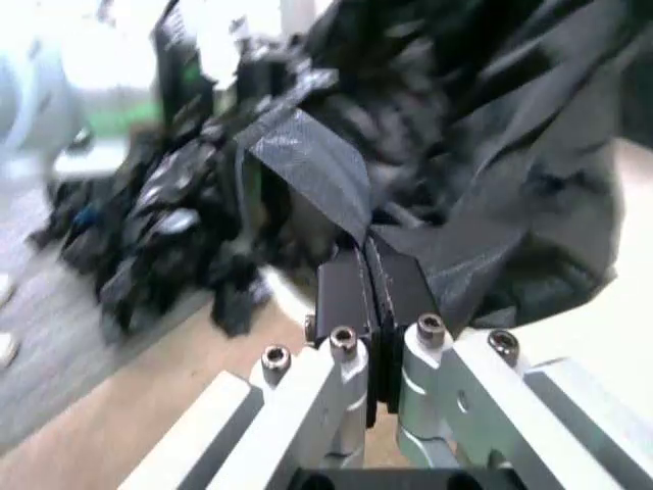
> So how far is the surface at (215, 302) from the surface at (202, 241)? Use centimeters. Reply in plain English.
Straight-line distance, the surface at (215, 302) to the surface at (202, 241): 12.6 centimetres.
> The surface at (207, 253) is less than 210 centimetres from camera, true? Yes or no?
yes
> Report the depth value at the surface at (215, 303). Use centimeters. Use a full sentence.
The surface at (215, 303) has a depth from the camera of 83.1 centimetres.
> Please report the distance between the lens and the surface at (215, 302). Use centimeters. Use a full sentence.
From the viewpoint of this photo, the surface at (215, 302) is 83.4 centimetres away.
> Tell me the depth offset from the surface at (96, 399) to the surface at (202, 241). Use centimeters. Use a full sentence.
Taking the surface at (96, 399) as the reference, the surface at (202, 241) is farther away by 15.6 centimetres.
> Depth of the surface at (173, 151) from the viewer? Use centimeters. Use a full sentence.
In this image, the depth of the surface at (173, 151) is roughly 91.4 centimetres.
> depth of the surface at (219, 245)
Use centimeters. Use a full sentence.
From the viewpoint of this photo, the surface at (219, 245) is 89.8 centimetres away.
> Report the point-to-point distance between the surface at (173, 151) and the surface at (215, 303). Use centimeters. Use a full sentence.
The distance from the surface at (173, 151) to the surface at (215, 303) is 34.6 centimetres.
